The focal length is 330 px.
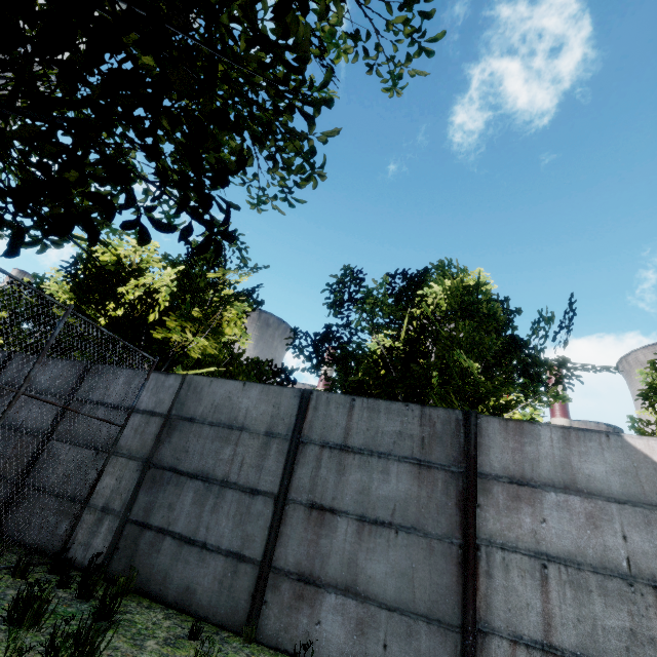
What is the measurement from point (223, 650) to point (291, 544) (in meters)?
1.42

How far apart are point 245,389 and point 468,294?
9.37m

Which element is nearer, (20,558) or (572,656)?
(572,656)

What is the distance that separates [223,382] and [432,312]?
7.85 metres

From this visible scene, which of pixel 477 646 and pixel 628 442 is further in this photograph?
pixel 628 442

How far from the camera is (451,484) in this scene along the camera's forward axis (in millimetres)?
5004

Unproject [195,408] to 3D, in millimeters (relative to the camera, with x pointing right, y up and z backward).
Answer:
(-2703, -1618, -6680)

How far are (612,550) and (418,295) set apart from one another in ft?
27.9

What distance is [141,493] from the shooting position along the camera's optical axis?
6.12m

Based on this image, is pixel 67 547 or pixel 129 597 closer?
pixel 129 597

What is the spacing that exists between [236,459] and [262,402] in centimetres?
109

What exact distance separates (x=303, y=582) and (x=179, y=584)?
2.08 metres

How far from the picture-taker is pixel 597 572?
4.24 metres

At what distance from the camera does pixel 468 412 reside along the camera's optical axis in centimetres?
536

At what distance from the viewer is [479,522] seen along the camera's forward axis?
15.7 ft

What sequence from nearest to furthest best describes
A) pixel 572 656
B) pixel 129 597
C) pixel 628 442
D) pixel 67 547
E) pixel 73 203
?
pixel 73 203 < pixel 572 656 < pixel 628 442 < pixel 129 597 < pixel 67 547

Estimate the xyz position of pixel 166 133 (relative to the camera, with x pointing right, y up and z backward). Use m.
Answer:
(-1.35, 1.63, -2.74)

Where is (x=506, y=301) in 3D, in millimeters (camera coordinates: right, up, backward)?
(6278, 959, -11578)

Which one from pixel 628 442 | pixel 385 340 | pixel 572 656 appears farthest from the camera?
pixel 385 340

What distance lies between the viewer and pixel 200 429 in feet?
21.1

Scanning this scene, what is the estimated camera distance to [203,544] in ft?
17.9

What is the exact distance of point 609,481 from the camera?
15.3 feet

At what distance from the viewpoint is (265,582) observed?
16.2ft
